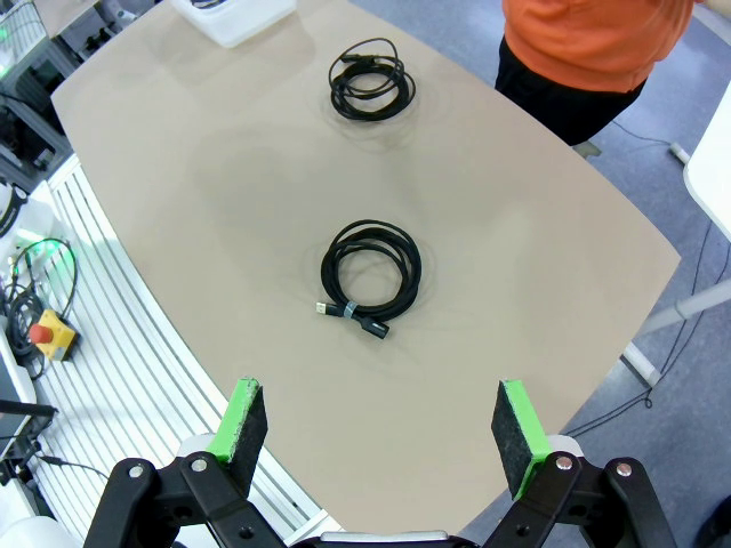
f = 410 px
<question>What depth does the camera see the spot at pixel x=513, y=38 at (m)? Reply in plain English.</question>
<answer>Along the camera's viewing axis, the spot at pixel x=513, y=38 is 0.640 m out.</answer>
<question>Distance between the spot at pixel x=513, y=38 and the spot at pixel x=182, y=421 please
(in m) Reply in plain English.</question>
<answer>The real-world distance between the spot at pixel x=513, y=38 and the spot at pixel x=182, y=421 is approximately 0.899 m.</answer>
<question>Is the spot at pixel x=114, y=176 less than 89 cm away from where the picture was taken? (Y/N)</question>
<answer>Y.</answer>
